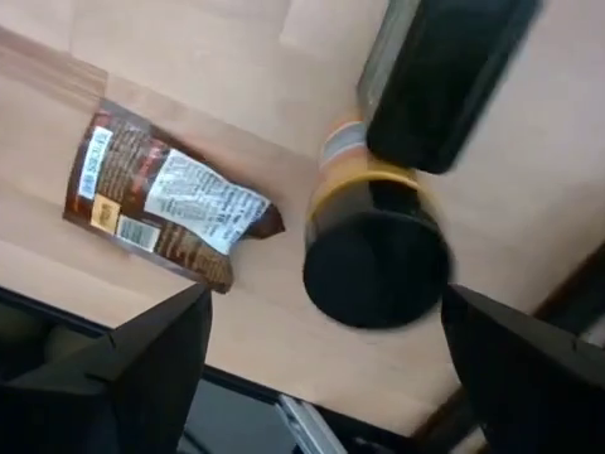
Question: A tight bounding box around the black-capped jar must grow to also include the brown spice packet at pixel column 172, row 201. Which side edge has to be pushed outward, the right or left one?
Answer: left

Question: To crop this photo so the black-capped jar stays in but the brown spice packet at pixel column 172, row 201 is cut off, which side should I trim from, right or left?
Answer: left

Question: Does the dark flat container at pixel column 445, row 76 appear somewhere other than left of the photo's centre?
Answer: yes

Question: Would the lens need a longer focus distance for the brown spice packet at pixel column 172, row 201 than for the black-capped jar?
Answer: yes

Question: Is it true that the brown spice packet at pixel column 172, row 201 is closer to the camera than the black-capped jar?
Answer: no

